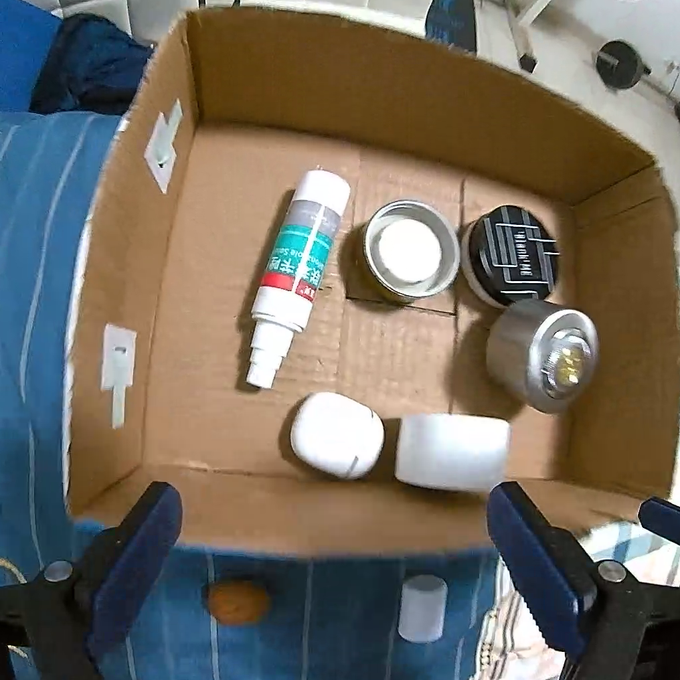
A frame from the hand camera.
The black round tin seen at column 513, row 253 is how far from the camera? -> Looks like 0.253m.
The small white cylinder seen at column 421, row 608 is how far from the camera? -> Looks like 0.245m.
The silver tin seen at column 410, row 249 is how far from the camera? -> Looks like 0.250m.
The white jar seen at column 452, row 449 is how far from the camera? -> Looks like 0.211m.
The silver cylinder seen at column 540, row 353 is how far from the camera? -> Looks like 0.220m.
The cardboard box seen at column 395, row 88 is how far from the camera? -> Looks like 0.204m.
